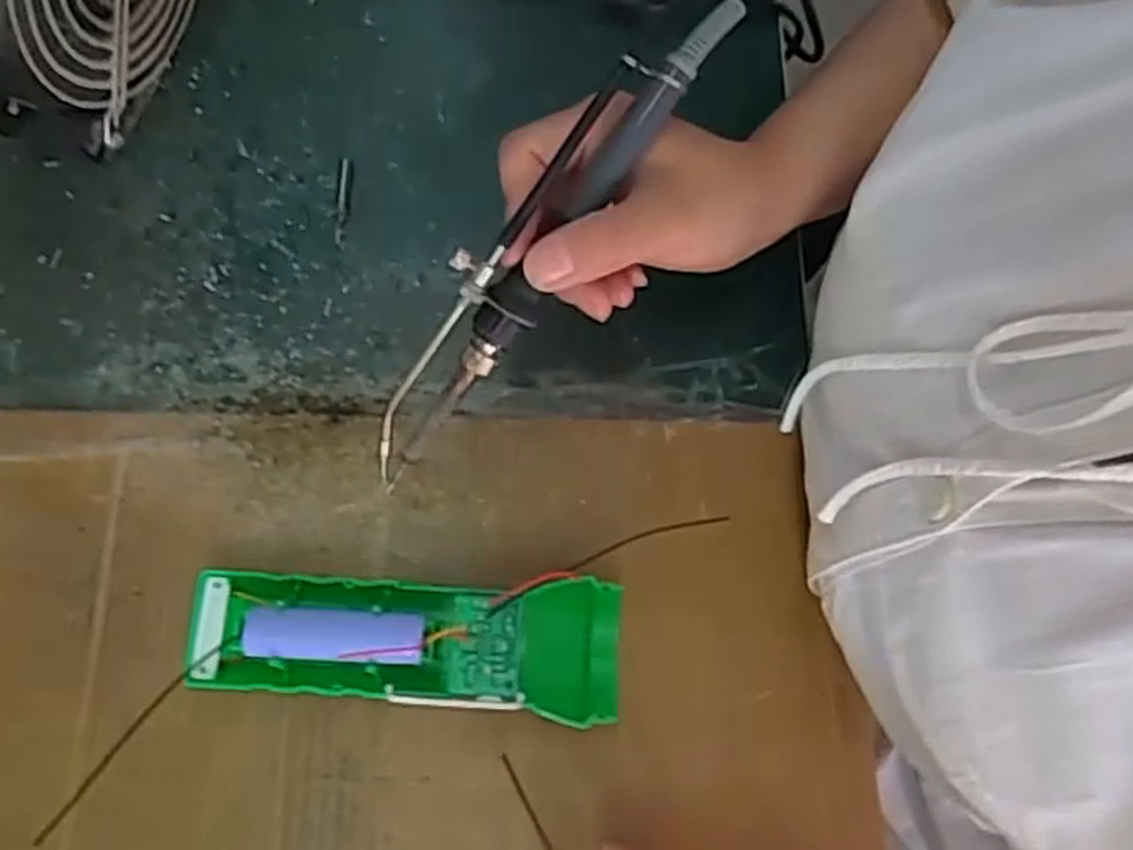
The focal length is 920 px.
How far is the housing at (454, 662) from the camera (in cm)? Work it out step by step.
Opposite edges: (187, 647), (620, 652)
Real size: about 16.3 cm
Apparent size = sqrt((620 - 187)^2 + (652 - 647)^2) = 433 px
Depth = focal length * real size / apparent size = 920 * 16.3 / 433 = 34.6 cm
